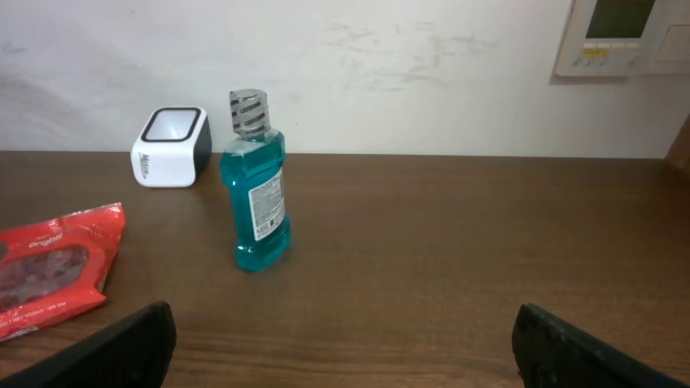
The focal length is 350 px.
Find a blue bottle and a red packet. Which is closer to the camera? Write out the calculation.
Blue bottle: pixel (252, 161), depth ≈ 30.2 cm
Red packet: pixel (58, 252), depth ≈ 37.2 cm
Compare the depths: 30.2 < 37.2
Closer: blue bottle
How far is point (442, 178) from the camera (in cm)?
54.9
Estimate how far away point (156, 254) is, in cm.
38.5
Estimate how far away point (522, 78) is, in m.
0.56
